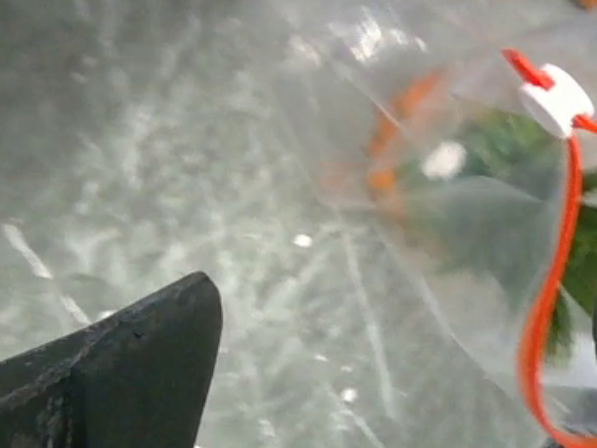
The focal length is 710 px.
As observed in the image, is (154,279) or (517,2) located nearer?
(154,279)

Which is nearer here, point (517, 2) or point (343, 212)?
point (343, 212)

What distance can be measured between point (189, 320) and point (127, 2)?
29.6 cm

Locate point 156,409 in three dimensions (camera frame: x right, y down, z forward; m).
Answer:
(-0.022, 0.030, 0.123)

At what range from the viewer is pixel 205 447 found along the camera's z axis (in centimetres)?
38.7

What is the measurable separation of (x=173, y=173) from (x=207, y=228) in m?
0.035

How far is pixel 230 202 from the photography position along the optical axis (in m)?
0.405

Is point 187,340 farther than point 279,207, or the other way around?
point 279,207

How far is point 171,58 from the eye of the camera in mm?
400

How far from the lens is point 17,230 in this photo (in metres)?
0.363

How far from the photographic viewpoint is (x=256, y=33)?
421 mm

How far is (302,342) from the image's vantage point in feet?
1.359

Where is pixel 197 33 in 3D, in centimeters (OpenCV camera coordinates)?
(-5.4, -10.6, 40.7)

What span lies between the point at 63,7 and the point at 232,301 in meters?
0.173

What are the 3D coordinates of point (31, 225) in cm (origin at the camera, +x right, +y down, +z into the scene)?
(-12.4, 0.0, 36.5)

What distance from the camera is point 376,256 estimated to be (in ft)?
1.438

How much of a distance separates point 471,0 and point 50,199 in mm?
306

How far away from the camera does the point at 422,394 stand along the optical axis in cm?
44.2

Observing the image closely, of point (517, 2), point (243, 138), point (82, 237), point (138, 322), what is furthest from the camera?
point (517, 2)

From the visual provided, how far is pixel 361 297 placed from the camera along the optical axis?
431 millimetres

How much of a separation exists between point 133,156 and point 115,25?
0.070m

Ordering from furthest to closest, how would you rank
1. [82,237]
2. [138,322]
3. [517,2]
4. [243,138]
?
[517,2], [243,138], [82,237], [138,322]

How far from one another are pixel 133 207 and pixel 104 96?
5.9 centimetres
